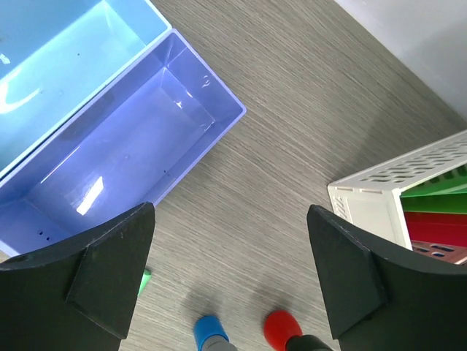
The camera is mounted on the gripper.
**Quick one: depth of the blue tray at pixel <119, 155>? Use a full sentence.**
From the viewpoint of this photo, the blue tray at pixel <119, 155> is 24.4 cm away.

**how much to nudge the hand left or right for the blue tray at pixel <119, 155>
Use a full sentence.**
The lateral shift required before the jaws line up with the blue tray at pixel <119, 155> is 9.6 cm left.

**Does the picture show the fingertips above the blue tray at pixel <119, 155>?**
No.

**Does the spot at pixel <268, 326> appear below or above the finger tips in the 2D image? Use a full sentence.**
The spot at pixel <268, 326> appears below the finger tips in the 2D image.

